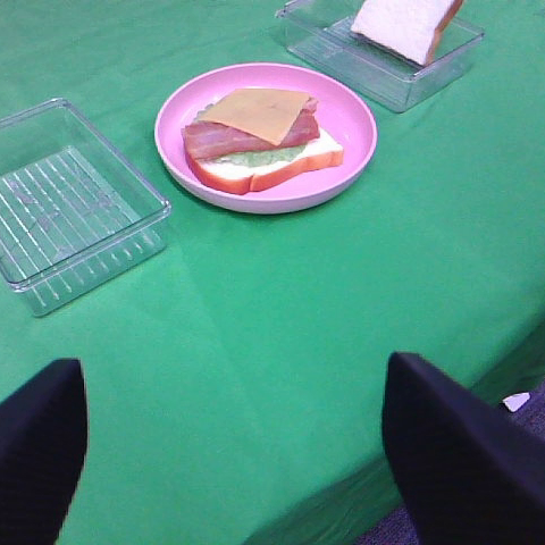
> From the viewpoint of the camera, is the bread slice @ (408, 27) to the right or left of the sandwich @ (259, 136)?
right
> Is the sandwich @ (259, 136) thinner than 4 inches across? Yes or no?
no
> In the camera image, is the sandwich @ (259, 136) up or down from the bread slice @ (408, 27)?
down
> To reach the round pink plate @ (344, 116) in this image, which way should the bread slice @ (408, 27) go vertically?
down
> The round pink plate @ (344, 116) is the target. Which way does the sandwich @ (259, 136) have to move in the image to reach it, right or left?
right
